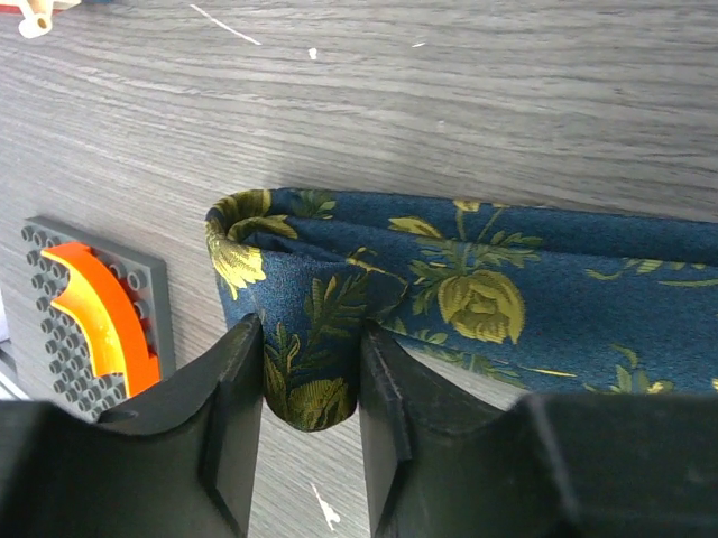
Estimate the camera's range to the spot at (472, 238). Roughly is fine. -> The camera is 14 centimeters from the spot at (472, 238).
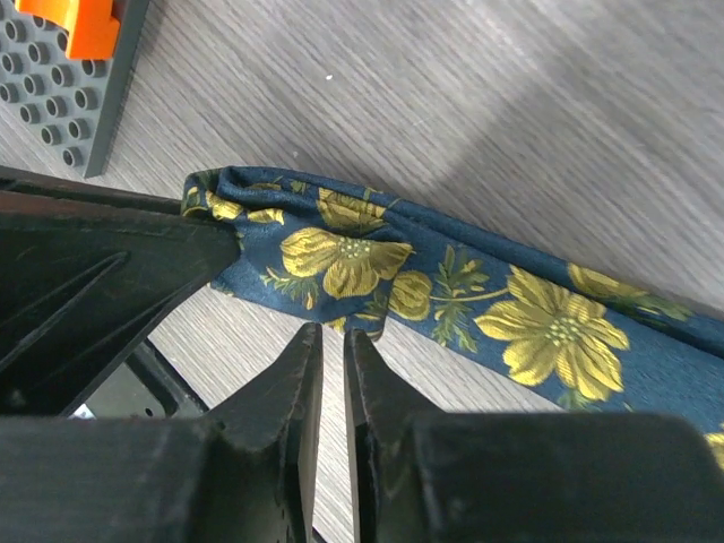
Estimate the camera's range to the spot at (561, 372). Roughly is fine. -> The camera is 15 centimeters from the spot at (561, 372).
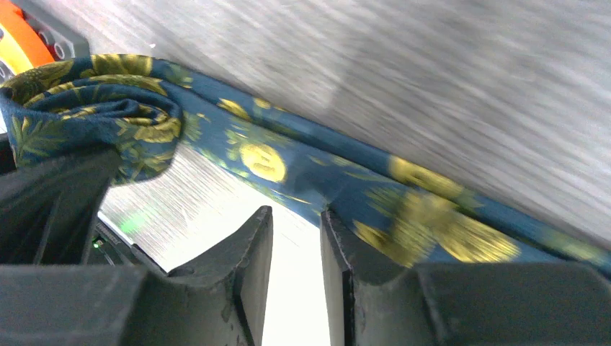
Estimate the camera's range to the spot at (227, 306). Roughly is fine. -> The camera is 6 centimeters from the spot at (227, 306).
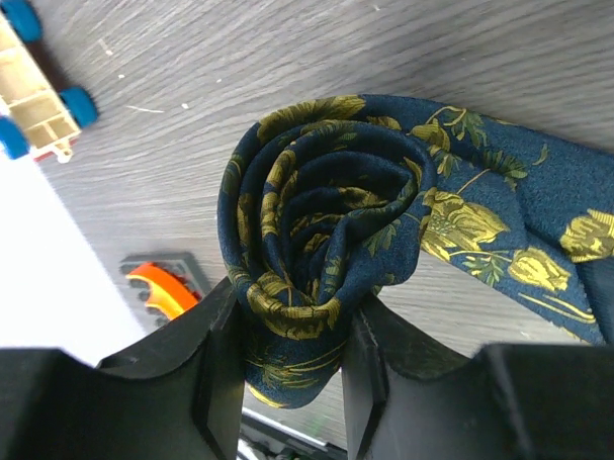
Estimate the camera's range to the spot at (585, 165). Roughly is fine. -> The camera is 13 centimeters from the spot at (585, 165).
